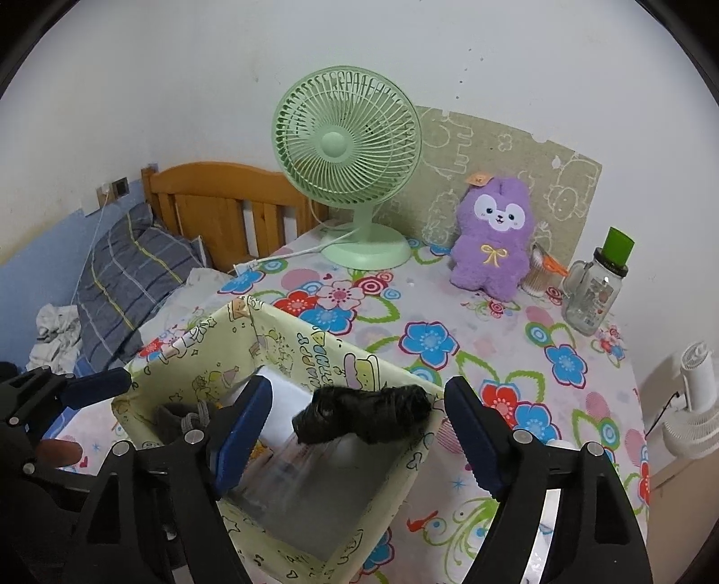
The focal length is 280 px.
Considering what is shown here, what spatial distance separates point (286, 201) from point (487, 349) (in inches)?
21.97

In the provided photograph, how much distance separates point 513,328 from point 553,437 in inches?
7.24

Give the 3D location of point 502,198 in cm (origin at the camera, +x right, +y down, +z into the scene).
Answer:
(24.7, -18.6, 40.1)

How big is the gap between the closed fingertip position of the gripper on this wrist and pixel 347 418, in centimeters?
4.9

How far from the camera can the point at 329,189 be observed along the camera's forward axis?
1.198ft

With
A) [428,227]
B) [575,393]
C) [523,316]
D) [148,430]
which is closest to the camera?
[148,430]

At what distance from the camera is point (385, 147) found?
306 mm

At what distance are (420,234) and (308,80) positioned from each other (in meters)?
0.39

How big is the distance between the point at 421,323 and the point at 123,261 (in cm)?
98.4

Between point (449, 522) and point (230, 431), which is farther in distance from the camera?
point (449, 522)

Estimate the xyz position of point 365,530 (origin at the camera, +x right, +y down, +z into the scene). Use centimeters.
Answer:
(0.4, 11.1, 10.5)

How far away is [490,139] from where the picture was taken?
15.66 inches

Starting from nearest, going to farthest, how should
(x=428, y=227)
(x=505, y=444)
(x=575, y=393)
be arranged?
(x=505, y=444), (x=575, y=393), (x=428, y=227)

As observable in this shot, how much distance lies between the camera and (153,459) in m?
0.06

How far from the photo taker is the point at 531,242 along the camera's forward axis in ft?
1.53

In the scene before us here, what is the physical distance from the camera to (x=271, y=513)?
0.17 meters

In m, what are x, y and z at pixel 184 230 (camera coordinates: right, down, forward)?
(-0.699, -0.311, 0.925)

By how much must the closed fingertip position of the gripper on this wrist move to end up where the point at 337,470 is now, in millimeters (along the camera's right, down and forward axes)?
(-19, 102, 77)

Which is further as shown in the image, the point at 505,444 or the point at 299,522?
the point at 299,522

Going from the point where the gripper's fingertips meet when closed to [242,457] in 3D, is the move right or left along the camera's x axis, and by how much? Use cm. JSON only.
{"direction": "left", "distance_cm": 3.9}

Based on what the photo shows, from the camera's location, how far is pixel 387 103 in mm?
271

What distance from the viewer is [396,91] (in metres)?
0.26

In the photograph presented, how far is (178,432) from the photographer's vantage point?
0.15 metres

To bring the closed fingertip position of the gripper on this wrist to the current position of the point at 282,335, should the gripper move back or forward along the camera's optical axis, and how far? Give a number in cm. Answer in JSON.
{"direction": "forward", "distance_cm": 10.0}

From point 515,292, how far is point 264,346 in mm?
398

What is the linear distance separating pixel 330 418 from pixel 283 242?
2.155 ft

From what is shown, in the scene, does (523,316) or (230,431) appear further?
(523,316)
